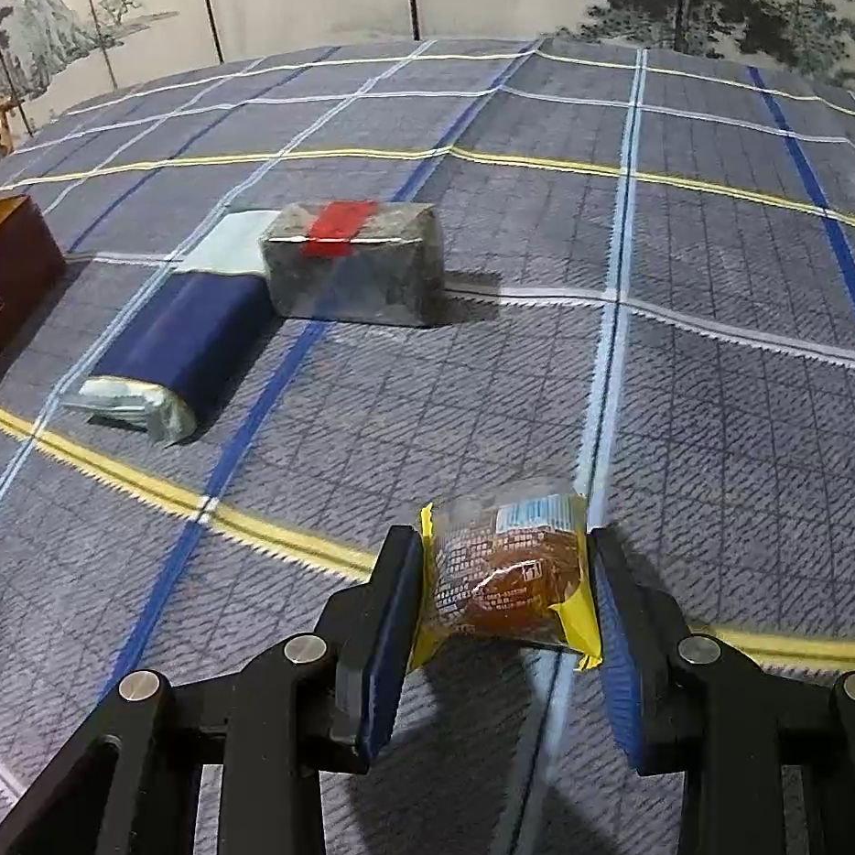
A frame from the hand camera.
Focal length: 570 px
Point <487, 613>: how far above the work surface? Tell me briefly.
Its height is 0.8 inches.

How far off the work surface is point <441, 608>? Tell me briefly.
It's 0.8 inches up.

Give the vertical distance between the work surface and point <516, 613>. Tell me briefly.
Its height is 0.8 inches.

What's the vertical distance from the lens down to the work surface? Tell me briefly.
It's 5.0 inches up.

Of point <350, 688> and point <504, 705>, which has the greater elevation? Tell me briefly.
It's point <350, 688>.

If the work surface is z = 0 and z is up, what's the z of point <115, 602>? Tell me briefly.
Its height is 0.0 inches.

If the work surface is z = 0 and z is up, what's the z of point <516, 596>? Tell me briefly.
It's 0.9 inches up.

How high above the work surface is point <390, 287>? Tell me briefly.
Its height is 0.7 inches.

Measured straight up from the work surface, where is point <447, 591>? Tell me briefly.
Its height is 0.8 inches.

